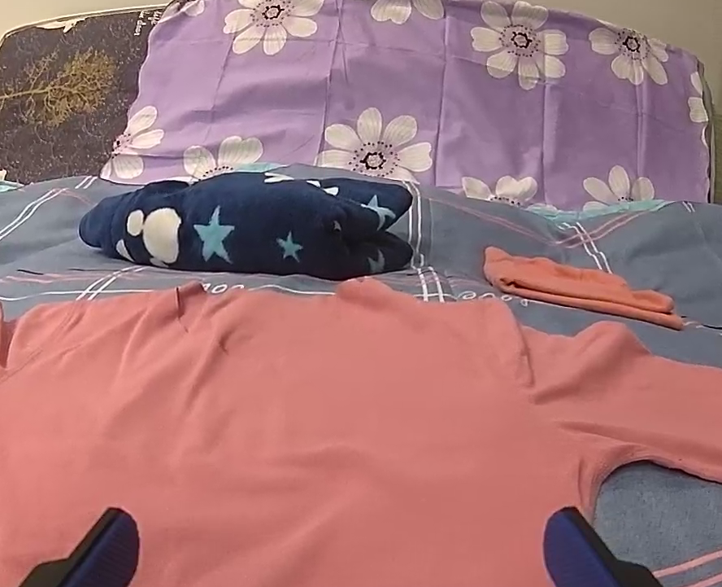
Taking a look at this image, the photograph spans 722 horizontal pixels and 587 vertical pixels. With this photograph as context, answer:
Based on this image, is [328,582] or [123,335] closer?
[328,582]

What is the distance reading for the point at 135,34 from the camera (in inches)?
42.34

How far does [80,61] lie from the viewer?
1.059 metres

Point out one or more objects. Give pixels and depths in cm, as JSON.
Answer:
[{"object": "small folded pink garment", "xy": [574, 284], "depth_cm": 48.1}]

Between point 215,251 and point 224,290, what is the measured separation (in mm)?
88

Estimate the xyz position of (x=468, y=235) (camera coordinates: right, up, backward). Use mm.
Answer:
(155, 86, -711)

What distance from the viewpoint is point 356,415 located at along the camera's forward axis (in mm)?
275

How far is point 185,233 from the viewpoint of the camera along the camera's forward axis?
0.503 m

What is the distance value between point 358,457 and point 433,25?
3.605ft

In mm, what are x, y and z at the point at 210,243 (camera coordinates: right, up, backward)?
(-151, 53, -492)

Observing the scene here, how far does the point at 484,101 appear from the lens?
105.3 centimetres

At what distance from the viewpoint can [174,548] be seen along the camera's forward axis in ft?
0.609

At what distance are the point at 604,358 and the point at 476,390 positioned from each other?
3.99 inches

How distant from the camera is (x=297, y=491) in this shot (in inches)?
8.78

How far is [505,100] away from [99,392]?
104.7 centimetres

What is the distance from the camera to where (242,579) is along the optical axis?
176 millimetres

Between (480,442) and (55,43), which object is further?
(55,43)

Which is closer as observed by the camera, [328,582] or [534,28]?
[328,582]
